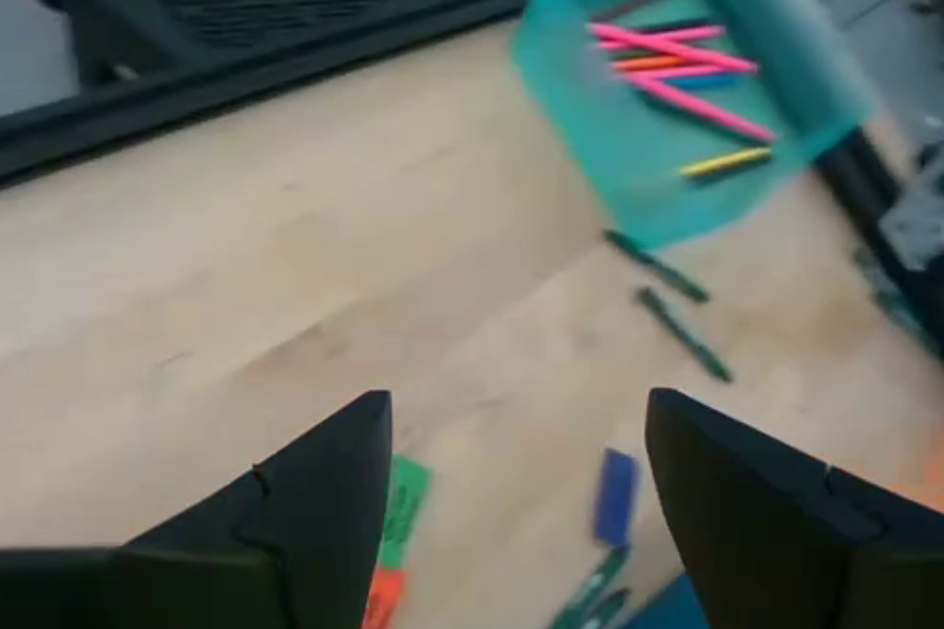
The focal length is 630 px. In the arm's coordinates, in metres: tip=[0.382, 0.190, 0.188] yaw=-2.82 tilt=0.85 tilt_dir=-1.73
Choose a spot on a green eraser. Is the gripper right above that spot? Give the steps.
Green eraser: at (404, 506)
Spot straight below the gripper: (283, 502)
Error right in the picture ≈ 0.054 m
Error up in the picture ≈ 0.000 m
Picture right, in the arm's axes = (cos(yaw), sin(yaw)) = (cos(-2.82), sin(-2.82)) = (-0.949, -0.316)
Picture up, in the arm's axes = (-sin(yaw), cos(yaw)) = (0.316, -0.949)
Move = error right × picture right + error up × picture up = 0.054 × (-0.949, -0.316) + 0.000 × (0.316, -0.949) = (-0.051, -0.017) m
Target = tip + move = (0.382, 0.190) + (-0.051, -0.017) = (0.331, 0.173) m
Distance to move = √((-0.051)² + (-0.017)²) = 0.054 m
Lined up (within 0.02 m)? 0.054 ≥ 0.02, so no
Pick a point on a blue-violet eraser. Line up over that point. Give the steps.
Blue-violet eraser: at (618, 494)
Spot straight below the gripper: (283, 502)
Error right in the picture ≈ 0.179 m
Error up in the picture ≈ 0.010 m
Picture right, in the arm's axes = (cos(yaw), sin(yaw)) = (cos(-2.82), sin(-2.82)) = (-0.949, -0.316)
Picture up, in the arm's axes = (-sin(yaw), cos(yaw)) = (0.316, -0.949)
Move = error right × picture right + error up × picture up = 0.179 × (-0.949, -0.316) + 0.010 × (0.316, -0.949) = (-0.167, -0.066) m
Target = tip + move = (0.382, 0.190) + (-0.167, -0.066) = (0.215, 0.124) m
Distance to move = √((-0.167)² + (-0.066)²) = 0.180 m
Lined up before moving (within 0.02 m)? 0.180 ≥ 0.02, so no
